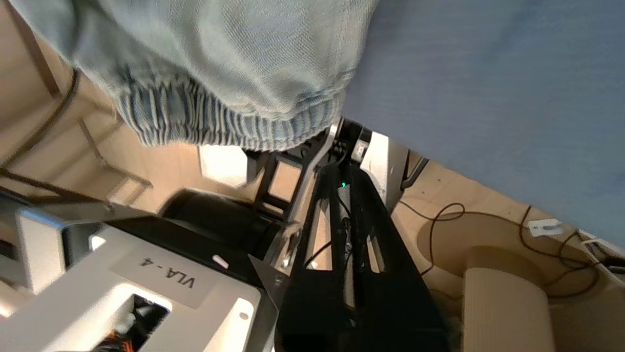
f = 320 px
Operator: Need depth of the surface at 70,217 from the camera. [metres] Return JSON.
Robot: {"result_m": 0.339}
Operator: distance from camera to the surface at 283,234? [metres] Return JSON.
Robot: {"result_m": 0.470}
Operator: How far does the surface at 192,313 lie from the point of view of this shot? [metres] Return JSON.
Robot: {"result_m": 0.303}
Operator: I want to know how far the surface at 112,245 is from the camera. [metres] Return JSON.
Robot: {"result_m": 0.333}
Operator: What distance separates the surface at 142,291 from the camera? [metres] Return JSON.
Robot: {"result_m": 0.307}
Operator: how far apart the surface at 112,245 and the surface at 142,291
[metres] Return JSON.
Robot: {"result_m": 0.067}
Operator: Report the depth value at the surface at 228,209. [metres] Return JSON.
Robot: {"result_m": 0.461}
